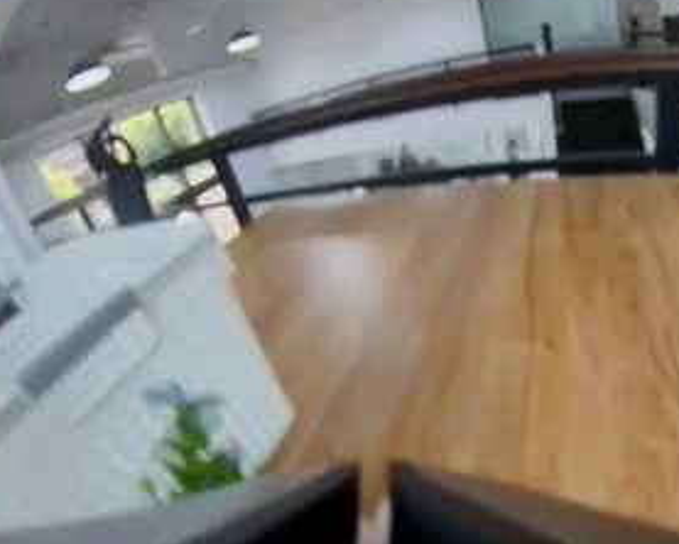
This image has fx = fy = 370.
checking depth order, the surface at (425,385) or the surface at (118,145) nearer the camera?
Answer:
surface at (425,385)
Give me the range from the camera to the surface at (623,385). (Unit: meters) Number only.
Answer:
0.261
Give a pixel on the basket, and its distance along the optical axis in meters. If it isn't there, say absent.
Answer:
(72,358), 0.175 metres
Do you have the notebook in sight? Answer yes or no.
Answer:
No.
